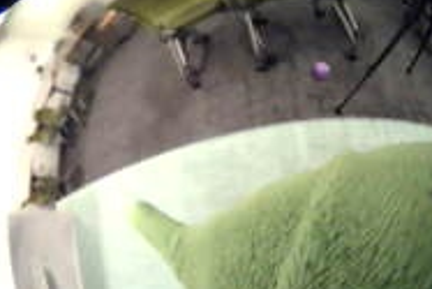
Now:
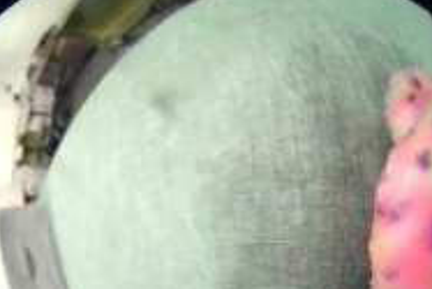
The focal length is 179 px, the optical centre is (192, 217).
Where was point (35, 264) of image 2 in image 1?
out of view
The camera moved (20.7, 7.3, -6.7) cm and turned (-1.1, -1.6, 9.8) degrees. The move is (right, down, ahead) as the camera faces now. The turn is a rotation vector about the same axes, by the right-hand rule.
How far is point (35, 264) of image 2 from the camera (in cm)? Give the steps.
Match in image 1: out of view, so can't triangulate
Depth by eye ≈ 39.9 cm
